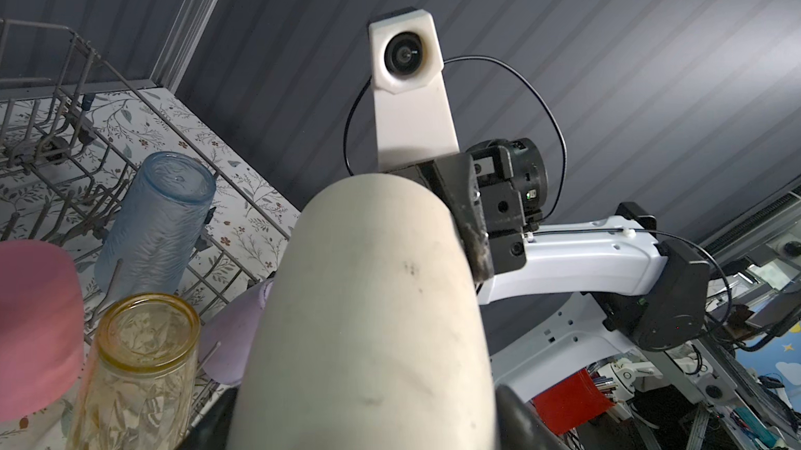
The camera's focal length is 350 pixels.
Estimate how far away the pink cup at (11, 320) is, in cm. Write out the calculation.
Physical size ≈ 12.2 cm
Edges: (11, 241), (11, 421)
Apparent size = 421 - 241 = 180 px
Depth = focal length · physical size / apparent size = 350 · 12.2 / 180 = 23.7 cm
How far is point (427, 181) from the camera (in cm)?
19.0
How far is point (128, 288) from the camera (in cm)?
35.1
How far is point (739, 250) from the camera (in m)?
0.617
